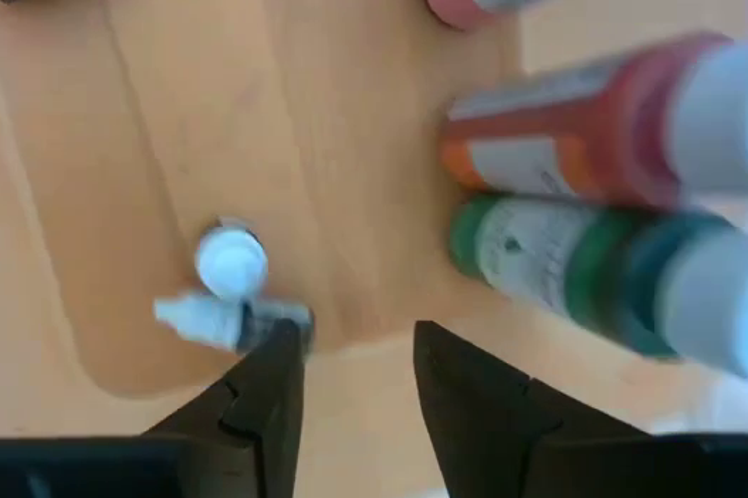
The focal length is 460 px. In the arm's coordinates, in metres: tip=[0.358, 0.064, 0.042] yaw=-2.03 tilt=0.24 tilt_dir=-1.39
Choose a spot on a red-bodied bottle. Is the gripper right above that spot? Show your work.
Red-bodied bottle: pixel (633, 129)
Going straight down, the gripper lands at: (315, 276)
Offset right in the image ≈ 0.047 m
Offset up in the image ≈ 0.047 m
Image right, in the arm's axes = (cos(yaw), sin(yaw)) = (cos(-2.03), sin(-2.03)) = (-0.443, -0.896)
Image up, in the arm's axes = (-sin(yaw), cos(yaw)) = (0.896, -0.443)
Move = offset right · image right + offset up · image up = 0.047 · (-0.443, -0.896) + 0.047 · (0.896, -0.443) = (0.021, -0.063) m
New position = tip + move = (0.358, 0.064) + (0.021, -0.063) = (0.379, 0.001) m
Length of the move = √(0.021² + (-0.063)²) = 0.066 m
Lined up (within 0.02 m)? 0.066 ≥ 0.02, so no
